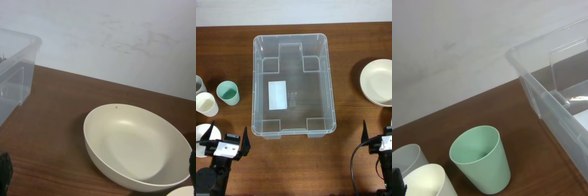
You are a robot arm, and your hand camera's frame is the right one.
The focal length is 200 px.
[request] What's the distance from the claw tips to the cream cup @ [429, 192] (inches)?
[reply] 9.3 in.
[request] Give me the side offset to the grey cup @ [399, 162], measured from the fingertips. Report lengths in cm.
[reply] 17.4 cm left.
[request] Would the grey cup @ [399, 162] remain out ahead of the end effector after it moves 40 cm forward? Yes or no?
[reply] No.
